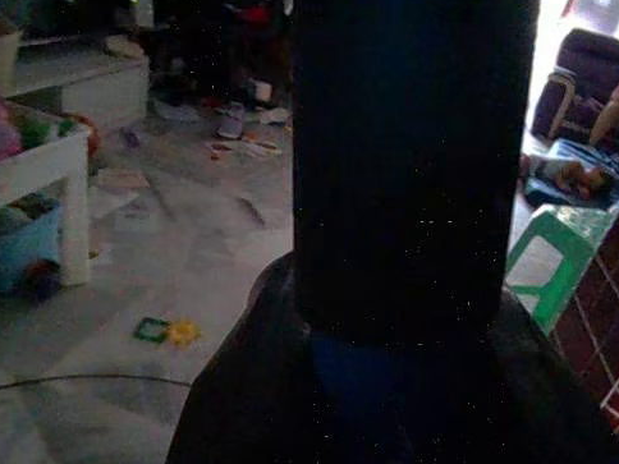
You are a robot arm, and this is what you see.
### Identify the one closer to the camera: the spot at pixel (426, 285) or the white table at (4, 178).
The spot at pixel (426, 285) is closer to the camera.

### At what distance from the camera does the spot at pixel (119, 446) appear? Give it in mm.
Looks like 909 millimetres.

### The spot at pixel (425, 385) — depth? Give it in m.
Its depth is about 0.061 metres.

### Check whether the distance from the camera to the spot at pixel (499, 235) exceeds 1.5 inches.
Yes.

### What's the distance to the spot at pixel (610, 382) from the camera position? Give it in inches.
I'd say 17.3 inches.

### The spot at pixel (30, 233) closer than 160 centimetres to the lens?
Yes.

